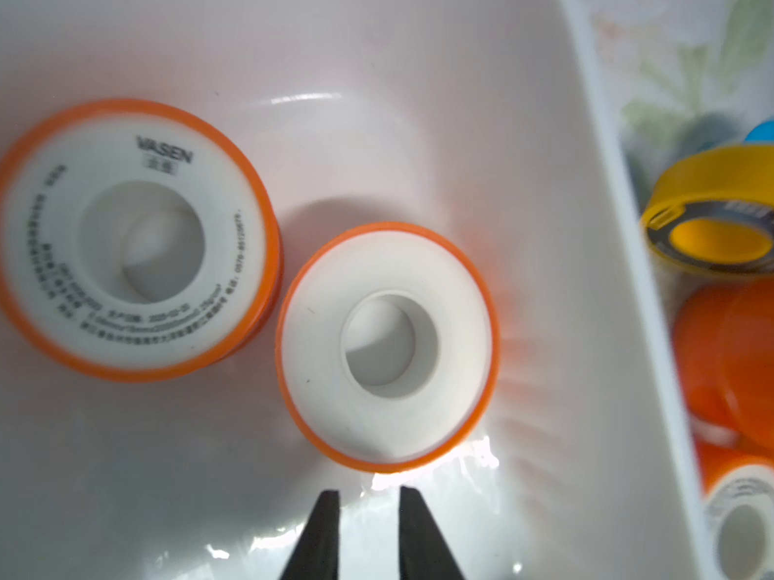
If the printed orange roll near (132, 238) were slid straight up to the top edge of the photo, would it still be in the right half?
Answer: no
Of the printed orange roll near (132, 238) and the plain orange roll near (756, 521), how many sit further left in the photo than the plain orange roll near (756, 521): none or one?
Answer: one
Moving the plain orange roll near (756, 521) away from the photo's centre by pushing: which side is the pusher on, left or right?
Answer: left
Going from the top of the image toward the bottom, which do you get to later: the plain orange roll near (756, 521) or the printed orange roll near (132, 238)?
Answer: the plain orange roll
